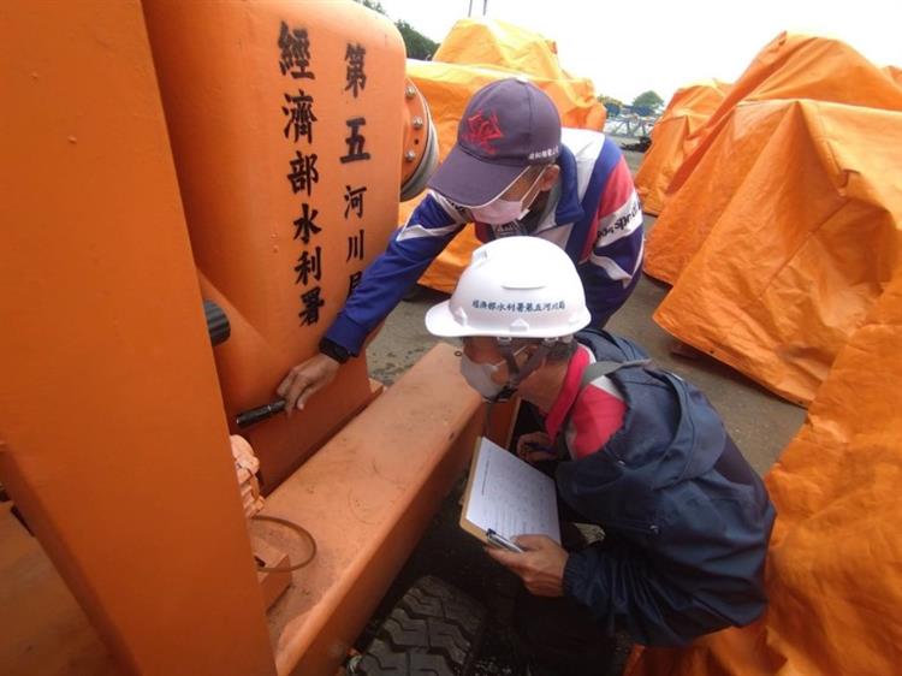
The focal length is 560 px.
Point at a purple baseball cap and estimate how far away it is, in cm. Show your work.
Location: (498, 142)
Opposite edges: (447, 197), (544, 93)
Apparent size = √((544 - 447)² + (197 - 93)²) = 142 px
True size ≈ 25.4 cm
Distance from the camera = focal length × true size / apparent size = 560 × 25.4 / 142 = 100.2 cm
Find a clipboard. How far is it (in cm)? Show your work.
Location: (508, 497)
Opposite edges: (470, 466), (559, 539)
Apparent size = √((559 - 470)² + (539 - 466)²) = 115 px
True size ≈ 20.4 cm
Distance from the camera = focal length × true size / apparent size = 560 × 20.4 / 115 = 99.3 cm
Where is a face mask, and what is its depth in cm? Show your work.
Location: (504, 209)
Opposite edges: (476, 220), (544, 172)
Apparent size = √((544 - 476)² + (220 - 172)²) = 83 px
True size ≈ 15.8 cm
Distance from the camera = focal length × true size / apparent size = 560 × 15.8 / 83 = 106.6 cm
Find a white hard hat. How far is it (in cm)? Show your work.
Location: (514, 294)
Opposite edges: (426, 313), (581, 282)
Apparent size = √((581 - 426)² + (313 - 282)²) = 158 px
True size ≈ 23.8 cm
Distance from the camera = focal length × true size / apparent size = 560 × 23.8 / 158 = 84.4 cm
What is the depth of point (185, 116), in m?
0.700
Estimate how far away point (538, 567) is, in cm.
86.0
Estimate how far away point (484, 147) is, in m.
0.993
